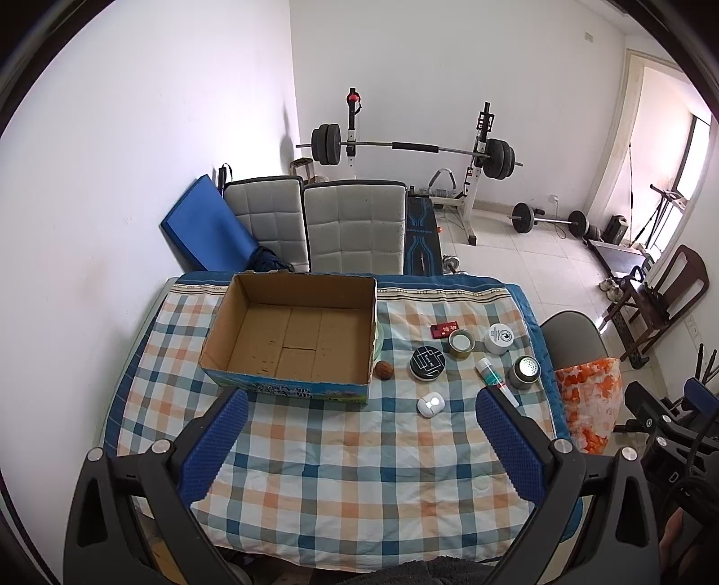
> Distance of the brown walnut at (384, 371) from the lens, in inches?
22 inches
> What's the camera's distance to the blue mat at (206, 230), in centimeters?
88 centimeters
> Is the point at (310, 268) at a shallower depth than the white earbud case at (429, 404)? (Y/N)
N
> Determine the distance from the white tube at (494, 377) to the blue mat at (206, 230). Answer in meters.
1.02 meters
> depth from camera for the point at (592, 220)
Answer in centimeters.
207 centimeters
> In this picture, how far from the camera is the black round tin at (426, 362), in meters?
0.55 meters
